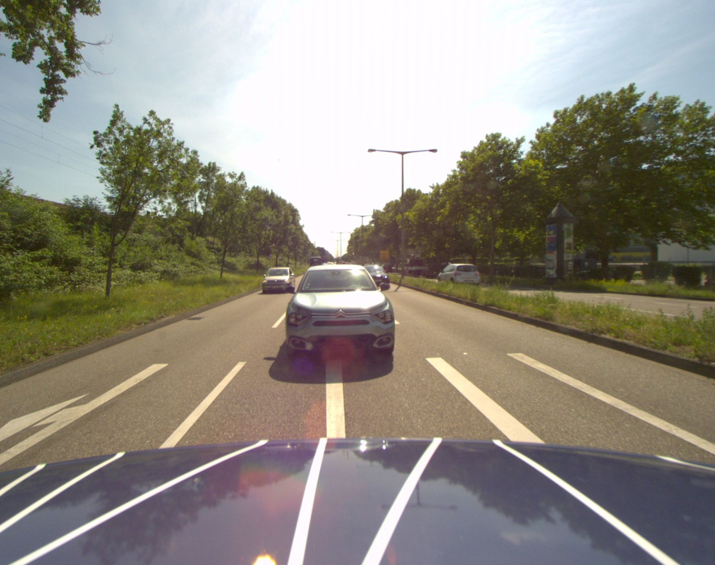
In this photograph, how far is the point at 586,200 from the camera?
2776 centimetres

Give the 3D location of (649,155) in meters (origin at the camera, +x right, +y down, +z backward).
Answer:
(19.80, -8.72, -25.03)

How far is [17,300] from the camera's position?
426 inches

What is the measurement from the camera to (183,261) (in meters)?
24.5

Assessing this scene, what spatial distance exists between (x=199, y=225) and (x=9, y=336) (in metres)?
33.1

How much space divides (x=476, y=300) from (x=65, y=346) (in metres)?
11.1

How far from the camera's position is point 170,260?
76.8ft

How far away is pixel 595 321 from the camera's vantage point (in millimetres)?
7192

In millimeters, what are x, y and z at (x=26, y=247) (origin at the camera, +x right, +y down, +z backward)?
(-14798, -1574, -13593)

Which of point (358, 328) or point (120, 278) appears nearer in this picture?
point (358, 328)

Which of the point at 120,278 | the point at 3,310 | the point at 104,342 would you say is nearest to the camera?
the point at 104,342

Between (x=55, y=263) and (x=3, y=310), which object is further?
(x=55, y=263)

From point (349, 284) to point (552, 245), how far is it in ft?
66.7

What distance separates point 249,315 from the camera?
11209mm

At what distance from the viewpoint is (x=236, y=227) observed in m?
27.4

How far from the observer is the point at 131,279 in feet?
53.1

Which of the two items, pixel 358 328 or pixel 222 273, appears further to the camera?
pixel 222 273

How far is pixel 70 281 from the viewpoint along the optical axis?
13205 mm

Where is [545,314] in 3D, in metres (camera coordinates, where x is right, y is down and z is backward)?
(4.44, 0.75, -8.66)

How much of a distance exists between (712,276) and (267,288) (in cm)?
2852

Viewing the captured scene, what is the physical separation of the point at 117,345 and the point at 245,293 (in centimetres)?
1136

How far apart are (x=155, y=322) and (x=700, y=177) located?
122 ft

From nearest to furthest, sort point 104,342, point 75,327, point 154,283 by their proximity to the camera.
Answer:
1. point 104,342
2. point 75,327
3. point 154,283
